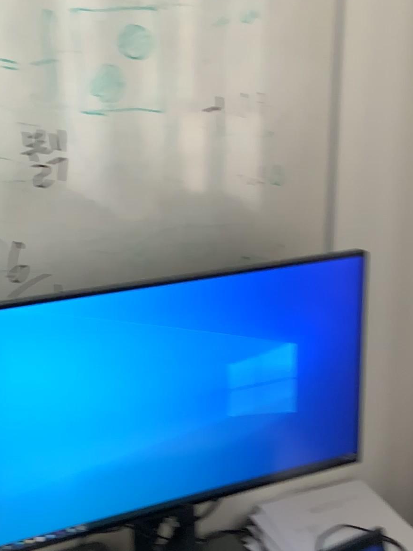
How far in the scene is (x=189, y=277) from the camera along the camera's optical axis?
1111 millimetres

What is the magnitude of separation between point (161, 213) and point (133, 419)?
0.30 meters

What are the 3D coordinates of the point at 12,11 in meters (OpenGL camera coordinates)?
(-0.24, 0.33, -0.92)

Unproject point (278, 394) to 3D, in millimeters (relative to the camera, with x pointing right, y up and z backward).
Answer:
(100, -166, -1066)

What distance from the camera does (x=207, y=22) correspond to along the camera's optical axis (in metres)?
1.04

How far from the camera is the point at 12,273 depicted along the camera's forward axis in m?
1.02

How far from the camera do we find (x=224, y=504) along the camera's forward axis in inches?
50.6

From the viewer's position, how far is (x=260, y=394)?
105 centimetres

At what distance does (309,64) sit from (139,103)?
28 cm

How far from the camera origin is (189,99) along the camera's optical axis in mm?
1060

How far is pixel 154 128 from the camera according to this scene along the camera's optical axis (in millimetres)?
1049

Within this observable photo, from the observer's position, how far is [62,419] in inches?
36.9

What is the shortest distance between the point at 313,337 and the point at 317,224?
0.23 m

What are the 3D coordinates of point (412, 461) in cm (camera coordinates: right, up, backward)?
(40, -36, -149)

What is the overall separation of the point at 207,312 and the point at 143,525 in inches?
17.1

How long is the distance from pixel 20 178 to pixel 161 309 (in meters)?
0.26

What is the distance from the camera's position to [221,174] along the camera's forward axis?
112cm
